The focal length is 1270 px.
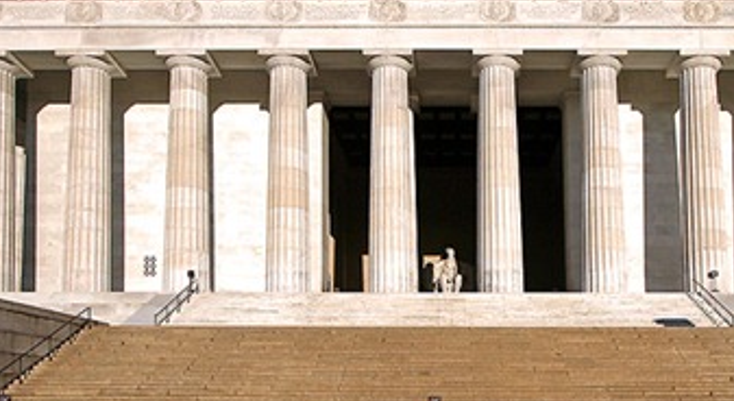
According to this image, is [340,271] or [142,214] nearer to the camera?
[142,214]

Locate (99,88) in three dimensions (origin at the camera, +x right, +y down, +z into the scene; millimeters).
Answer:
(-10273, -4320, 49259)

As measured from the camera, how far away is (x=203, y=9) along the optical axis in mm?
48690

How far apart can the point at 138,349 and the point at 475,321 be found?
1224cm

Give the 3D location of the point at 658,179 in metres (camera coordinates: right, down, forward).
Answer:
(12.09, -0.85, 51.92)

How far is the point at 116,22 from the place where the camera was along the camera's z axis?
48770 millimetres

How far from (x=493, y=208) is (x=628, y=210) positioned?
7446mm

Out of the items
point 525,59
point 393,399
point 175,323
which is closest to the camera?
point 393,399

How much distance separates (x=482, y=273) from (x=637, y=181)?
9.02 m

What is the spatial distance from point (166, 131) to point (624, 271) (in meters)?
20.1

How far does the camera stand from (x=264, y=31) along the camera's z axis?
48454mm

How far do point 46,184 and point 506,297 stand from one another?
21.1 meters

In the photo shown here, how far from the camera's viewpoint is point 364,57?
161ft

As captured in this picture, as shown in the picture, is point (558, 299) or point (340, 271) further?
point (340, 271)

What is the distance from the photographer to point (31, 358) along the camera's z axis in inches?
1238

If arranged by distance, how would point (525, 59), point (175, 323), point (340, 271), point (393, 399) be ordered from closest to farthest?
point (393, 399), point (175, 323), point (525, 59), point (340, 271)

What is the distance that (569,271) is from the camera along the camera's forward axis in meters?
50.8

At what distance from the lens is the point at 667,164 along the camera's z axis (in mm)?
51941

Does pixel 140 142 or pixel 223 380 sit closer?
pixel 223 380

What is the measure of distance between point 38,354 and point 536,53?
24.0m

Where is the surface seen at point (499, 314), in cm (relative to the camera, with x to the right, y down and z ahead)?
(436, 375, 4147)

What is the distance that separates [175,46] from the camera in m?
48.6

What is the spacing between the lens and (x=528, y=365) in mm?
30545
